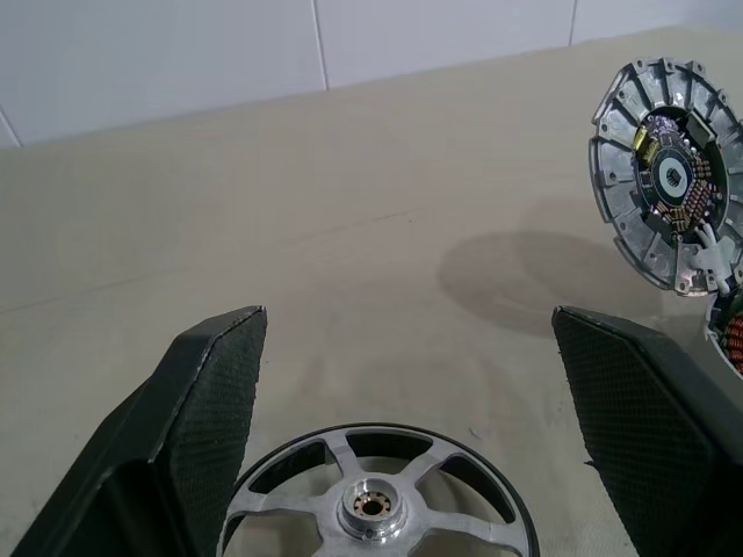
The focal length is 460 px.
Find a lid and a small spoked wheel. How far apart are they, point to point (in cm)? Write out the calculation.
Lid: pixel (666, 144), depth: about 17.9 cm
Small spoked wheel: pixel (377, 513), depth: about 11.4 cm
Gap across the image: about 16.0 cm
Depth gap = 17.9 - 11.4 = 6.5 cm
Distance = sqrt(gap across the image^2 + depth gap^2) = sqrt(16.0^2 + 6.5^2) = 17.3 cm
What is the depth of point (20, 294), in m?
0.257
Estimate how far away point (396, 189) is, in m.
0.327
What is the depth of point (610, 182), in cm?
15.8
